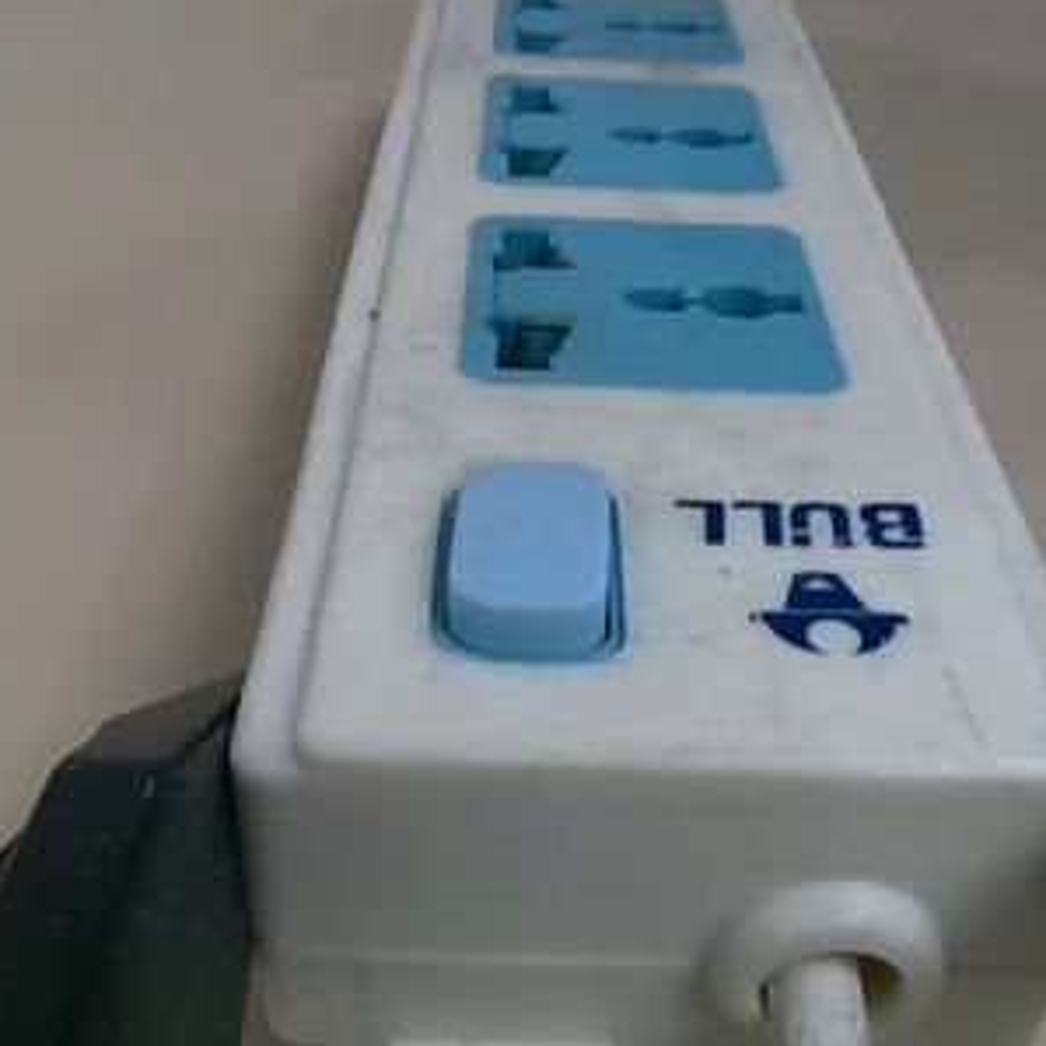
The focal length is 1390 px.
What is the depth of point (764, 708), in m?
0.087
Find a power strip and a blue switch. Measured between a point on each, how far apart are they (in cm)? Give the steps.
Power strip: pixel (673, 680), depth ≈ 8.9 cm
Blue switch: pixel (533, 564), depth ≈ 9.2 cm
Difference in the image plane ≈ 1.2 cm
Depth difference = 9.2 − 8.9 = 0.3 cm
Total distance = √(difference in the image plane² + depth difference²) = √(1.2² + 0.3²) = 1.2 cm
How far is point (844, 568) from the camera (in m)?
0.098
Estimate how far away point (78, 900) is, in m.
0.069
